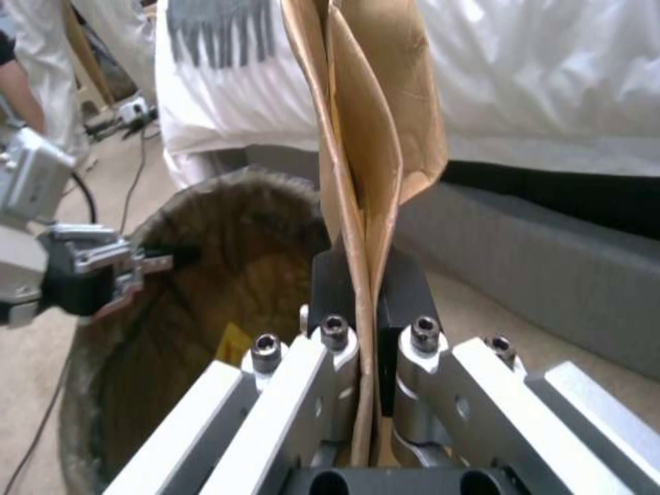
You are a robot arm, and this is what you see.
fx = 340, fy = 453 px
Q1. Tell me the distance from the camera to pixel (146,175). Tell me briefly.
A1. 1.553 m or so.

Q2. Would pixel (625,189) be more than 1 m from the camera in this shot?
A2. No

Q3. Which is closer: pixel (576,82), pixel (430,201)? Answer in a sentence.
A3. Pixel (576,82) is nearer.

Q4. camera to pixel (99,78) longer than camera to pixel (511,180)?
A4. Yes

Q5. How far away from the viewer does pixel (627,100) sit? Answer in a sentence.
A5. I'd say 0.396 m.

